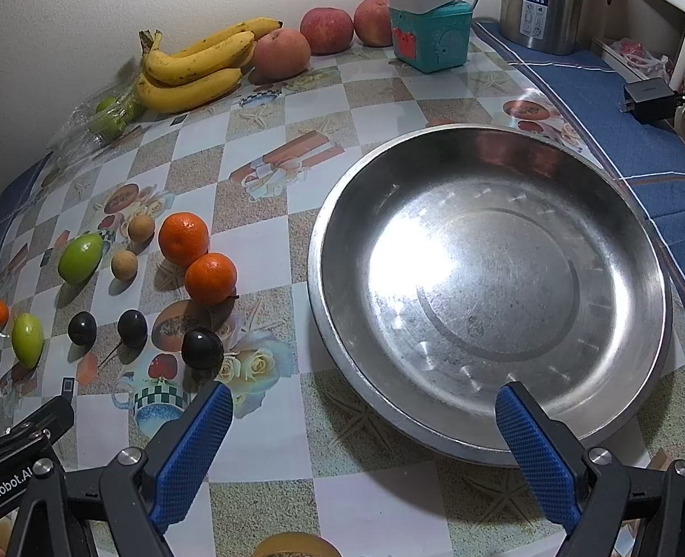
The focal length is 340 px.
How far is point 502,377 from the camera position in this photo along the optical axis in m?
0.174

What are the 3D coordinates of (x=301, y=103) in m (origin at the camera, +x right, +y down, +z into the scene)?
(-0.046, -0.189, 0.335)

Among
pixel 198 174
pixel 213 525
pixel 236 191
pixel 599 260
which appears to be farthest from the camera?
pixel 198 174

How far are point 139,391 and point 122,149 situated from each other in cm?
34.5

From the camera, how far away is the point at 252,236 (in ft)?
0.835

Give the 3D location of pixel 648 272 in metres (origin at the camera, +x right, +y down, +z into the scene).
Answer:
(0.202, -0.006, 0.160)

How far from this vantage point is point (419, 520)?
142mm

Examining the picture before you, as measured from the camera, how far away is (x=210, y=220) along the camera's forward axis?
272mm

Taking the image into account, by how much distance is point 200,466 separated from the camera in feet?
0.269

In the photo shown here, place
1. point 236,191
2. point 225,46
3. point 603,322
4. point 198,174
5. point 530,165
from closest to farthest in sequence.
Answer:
point 603,322, point 530,165, point 236,191, point 198,174, point 225,46

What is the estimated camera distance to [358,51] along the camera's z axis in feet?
1.304

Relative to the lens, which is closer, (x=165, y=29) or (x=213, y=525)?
(x=213, y=525)

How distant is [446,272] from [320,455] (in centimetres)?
13.5

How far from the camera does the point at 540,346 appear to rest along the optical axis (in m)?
0.179

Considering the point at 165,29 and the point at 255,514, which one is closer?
the point at 255,514

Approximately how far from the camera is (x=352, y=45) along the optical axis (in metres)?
0.415

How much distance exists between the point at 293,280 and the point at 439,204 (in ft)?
0.387

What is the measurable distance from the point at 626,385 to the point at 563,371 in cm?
4.2

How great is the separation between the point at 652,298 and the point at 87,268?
17.88 inches

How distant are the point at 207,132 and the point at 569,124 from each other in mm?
391

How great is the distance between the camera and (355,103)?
31.9 centimetres

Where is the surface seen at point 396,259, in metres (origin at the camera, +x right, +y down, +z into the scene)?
(0.035, -0.013, 0.223)

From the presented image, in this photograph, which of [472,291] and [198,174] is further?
[198,174]
